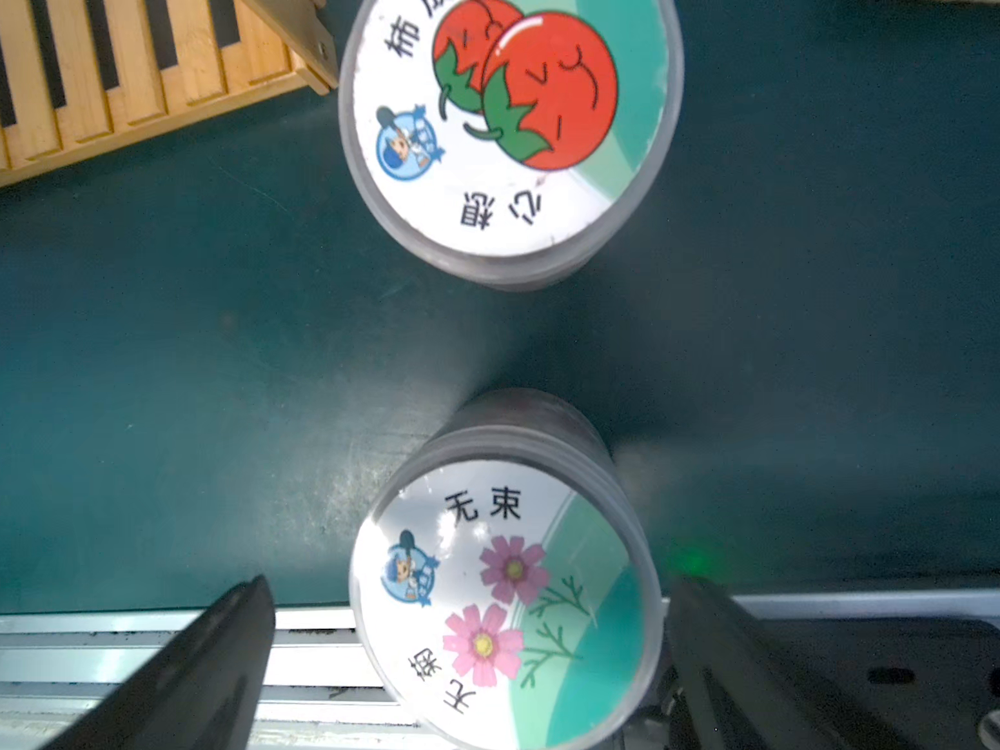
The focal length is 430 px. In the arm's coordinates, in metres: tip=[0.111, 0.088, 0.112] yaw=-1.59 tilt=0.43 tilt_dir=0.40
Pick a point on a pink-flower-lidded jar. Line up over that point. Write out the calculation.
Pink-flower-lidded jar: at (505, 598)
Going straight down, the gripper lands at: (482, 564)
Error right in the picture ≈ 0.006 m
Error up in the picture ≈ -0.008 m
Picture right, in the arm's axes = (cos(yaw), sin(yaw)) = (cos(-1.59), sin(-1.59)) = (-0.019, -1.000)
Picture up, in the arm's axes = (-sin(yaw), cos(yaw)) = (1.000, -0.019)
Move = error right × picture right + error up × picture up = 0.006 × (-0.019, -1.000) + (-0.008) × (1.000, -0.019) = (-0.008, -0.006) m
Target = tip + move = (0.111, 0.088) + (-0.008, -0.006) = (0.103, 0.082) m
Length of the move = √((-0.008)² + (-0.006)²) = 0.010 m
Lined up before the move (within 0.02 m)? 0.010 < 0.02, so yes
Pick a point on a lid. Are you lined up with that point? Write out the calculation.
Lid: at (510, 106)
Going straight down, the gripper lands at: (482, 564)
Error right in the picture ≈ 0.006 m
Error up in the picture ≈ 0.109 m
Picture right, in the arm's axes = (cos(yaw), sin(yaw)) = (cos(-1.59), sin(-1.59)) = (-0.019, -1.000)
Picture up, in the arm's axes = (-sin(yaw), cos(yaw)) = (1.000, -0.019)
Move = error right × picture right + error up × picture up = 0.006 × (-0.019, -1.000) + 0.109 × (1.000, -0.019) = (0.109, -0.008) m
Target = tip + move = (0.111, 0.088) + (0.109, -0.008) = (0.220, 0.080) m
Length of the move = √(0.109² + (-0.008)²) = 0.109 m
Lined up (within 0.02 m)? 0.109 ≥ 0.02, so no
